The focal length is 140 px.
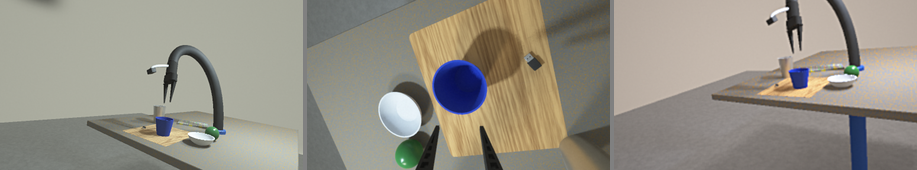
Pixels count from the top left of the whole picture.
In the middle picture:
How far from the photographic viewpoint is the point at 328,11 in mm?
1501

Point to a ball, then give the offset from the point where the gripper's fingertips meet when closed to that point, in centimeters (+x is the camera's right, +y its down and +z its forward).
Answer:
[409,153], offset (-11.4, 11.0, 16.7)

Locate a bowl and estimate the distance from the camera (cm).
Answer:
[400, 114], 37.2 cm

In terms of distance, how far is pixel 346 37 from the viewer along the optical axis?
364 millimetres

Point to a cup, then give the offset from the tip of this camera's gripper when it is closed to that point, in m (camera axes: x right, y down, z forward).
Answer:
(459,87), offset (0.001, -0.043, 0.151)

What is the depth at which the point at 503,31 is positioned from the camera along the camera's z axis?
26.5cm

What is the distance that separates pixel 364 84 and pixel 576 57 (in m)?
0.479

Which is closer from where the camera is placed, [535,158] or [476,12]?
[476,12]

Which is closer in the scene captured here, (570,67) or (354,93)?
(570,67)

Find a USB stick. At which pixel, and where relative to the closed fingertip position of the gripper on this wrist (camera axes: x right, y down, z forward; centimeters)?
(532, 61), offset (13.2, -8.9, 9.7)

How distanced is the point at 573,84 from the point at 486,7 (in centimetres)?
21.0

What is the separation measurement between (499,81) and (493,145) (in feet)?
0.496

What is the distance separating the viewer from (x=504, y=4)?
10.01 inches

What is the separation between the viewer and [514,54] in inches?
10.61

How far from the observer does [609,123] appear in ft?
0.840

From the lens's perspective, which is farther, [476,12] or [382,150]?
[382,150]

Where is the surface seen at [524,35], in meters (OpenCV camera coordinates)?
(0.119, -0.089, 0.258)

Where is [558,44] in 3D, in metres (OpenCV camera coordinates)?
(0.173, -0.070, 0.248)

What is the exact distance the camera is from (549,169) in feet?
1.004

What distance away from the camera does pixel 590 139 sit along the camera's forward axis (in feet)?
0.889

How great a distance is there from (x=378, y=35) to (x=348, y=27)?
5.127 ft
